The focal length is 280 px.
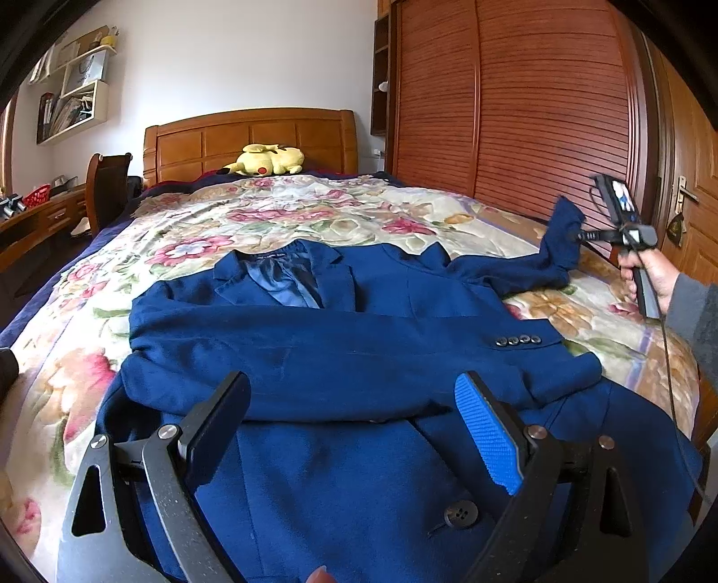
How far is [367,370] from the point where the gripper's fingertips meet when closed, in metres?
0.096

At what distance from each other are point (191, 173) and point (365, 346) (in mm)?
1663

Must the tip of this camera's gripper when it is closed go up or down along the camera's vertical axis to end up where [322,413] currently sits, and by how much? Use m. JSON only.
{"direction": "down", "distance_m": 0.041}

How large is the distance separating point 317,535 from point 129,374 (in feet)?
0.626

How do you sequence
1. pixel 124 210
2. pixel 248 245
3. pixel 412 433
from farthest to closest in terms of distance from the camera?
1. pixel 124 210
2. pixel 248 245
3. pixel 412 433

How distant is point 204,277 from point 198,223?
1.591ft

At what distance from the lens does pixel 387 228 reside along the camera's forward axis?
2.128 feet

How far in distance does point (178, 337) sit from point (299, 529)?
0.666ft

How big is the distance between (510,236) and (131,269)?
0.871 meters

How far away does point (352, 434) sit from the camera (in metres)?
0.172

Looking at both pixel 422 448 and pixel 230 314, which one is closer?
pixel 422 448

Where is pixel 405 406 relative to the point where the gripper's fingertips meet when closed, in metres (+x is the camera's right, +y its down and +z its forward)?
(0.037, 0.036, 0.047)

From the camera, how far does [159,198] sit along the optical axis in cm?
108.4

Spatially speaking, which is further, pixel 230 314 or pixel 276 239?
pixel 276 239

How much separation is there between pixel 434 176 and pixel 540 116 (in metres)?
0.658

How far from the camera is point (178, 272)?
41.6 centimetres

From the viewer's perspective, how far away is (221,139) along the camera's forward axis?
1.342m

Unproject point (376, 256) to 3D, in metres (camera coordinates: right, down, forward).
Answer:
(0.040, -0.073, 0.443)

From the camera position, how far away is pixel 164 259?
47.1 centimetres

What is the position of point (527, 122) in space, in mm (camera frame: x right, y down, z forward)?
(616, -626, 670)

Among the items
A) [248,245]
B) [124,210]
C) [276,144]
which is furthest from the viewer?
[276,144]

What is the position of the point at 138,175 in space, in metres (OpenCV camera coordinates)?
(-1.345, -0.799, 1.228)

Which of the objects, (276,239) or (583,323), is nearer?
(583,323)

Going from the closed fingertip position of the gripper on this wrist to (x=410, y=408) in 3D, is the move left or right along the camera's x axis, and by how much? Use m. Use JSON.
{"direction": "right", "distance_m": 0.041}

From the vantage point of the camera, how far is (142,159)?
1200 millimetres

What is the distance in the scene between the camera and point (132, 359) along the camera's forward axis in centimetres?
18.4

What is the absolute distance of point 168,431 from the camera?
6.6 cm
